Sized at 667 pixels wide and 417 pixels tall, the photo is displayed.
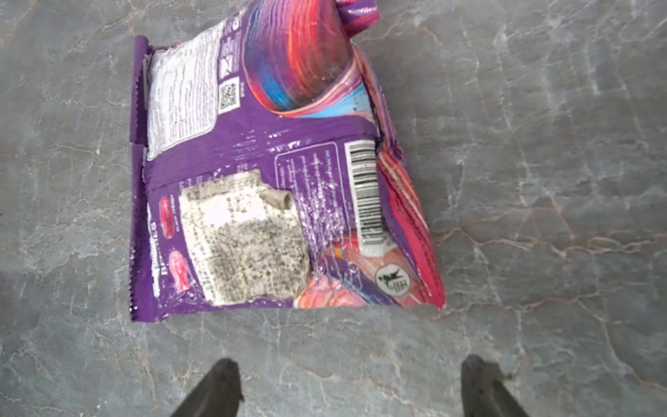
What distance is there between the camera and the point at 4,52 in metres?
0.342

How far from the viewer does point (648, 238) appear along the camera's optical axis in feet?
0.352

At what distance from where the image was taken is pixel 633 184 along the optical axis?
4.32 inches

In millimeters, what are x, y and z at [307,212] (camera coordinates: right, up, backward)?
(-9, -1, -131)

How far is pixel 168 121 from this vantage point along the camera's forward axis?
16.3cm

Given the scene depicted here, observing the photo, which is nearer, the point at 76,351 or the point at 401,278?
the point at 401,278

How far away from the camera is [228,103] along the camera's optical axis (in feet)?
0.465

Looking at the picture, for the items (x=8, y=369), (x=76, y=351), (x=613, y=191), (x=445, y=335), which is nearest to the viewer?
(x=613, y=191)

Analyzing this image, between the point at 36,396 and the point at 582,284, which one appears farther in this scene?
the point at 36,396

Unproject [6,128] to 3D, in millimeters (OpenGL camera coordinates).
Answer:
(-277, 65, -317)

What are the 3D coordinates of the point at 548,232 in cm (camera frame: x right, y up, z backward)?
(7.1, -0.7, -12.0)

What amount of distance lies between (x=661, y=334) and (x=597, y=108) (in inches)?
2.58

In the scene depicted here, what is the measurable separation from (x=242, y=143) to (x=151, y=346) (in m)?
0.125

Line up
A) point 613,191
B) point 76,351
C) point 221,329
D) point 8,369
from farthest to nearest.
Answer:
point 8,369
point 76,351
point 221,329
point 613,191

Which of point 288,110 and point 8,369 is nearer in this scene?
point 288,110

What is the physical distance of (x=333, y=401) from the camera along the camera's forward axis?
0.150m

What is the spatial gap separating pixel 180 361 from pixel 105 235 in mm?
95

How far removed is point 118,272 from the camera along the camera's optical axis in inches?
8.78

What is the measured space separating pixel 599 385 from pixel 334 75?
0.398 feet

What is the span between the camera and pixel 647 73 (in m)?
0.110

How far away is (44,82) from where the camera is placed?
29.7 cm

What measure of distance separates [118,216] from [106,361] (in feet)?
0.249

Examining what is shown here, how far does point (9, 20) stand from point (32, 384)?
1.021ft
